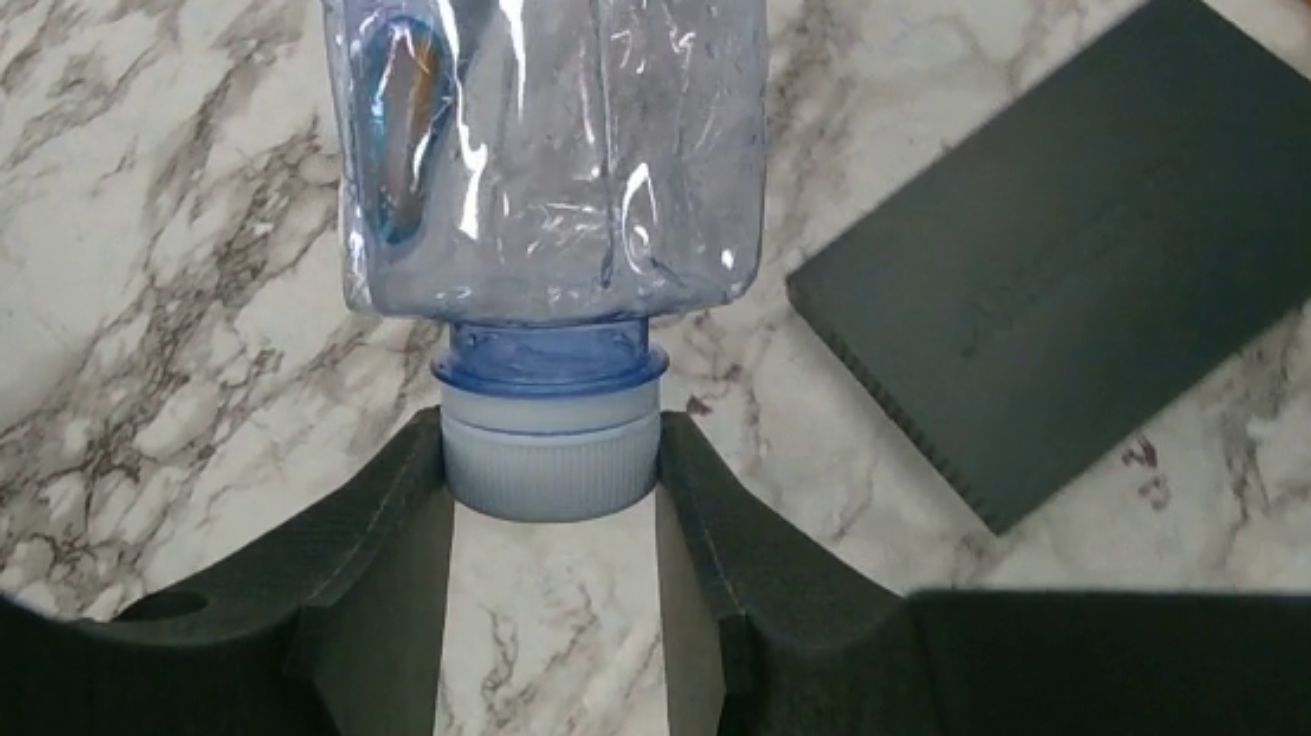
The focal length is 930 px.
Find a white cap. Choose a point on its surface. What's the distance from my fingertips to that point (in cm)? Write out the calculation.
Where the fingertips would meet: at (557, 434), depth ≈ 14.9 cm
White cap: at (526, 457), depth ≈ 11.8 cm
Forward = object depth − fingertip depth = 11.8 − 14.9 = -3.1 cm
Right of the fingertips ≈ -0.3 cm
Down from the fingertips ≈ -0.1 cm
Straight-line distance = √(forward² + right² + down²) = √((-3.1)² + (-0.3)² + (-0.1)²) = 3.1 cm
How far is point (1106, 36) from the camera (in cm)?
29.5
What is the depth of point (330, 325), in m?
0.360
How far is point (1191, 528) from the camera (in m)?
0.268
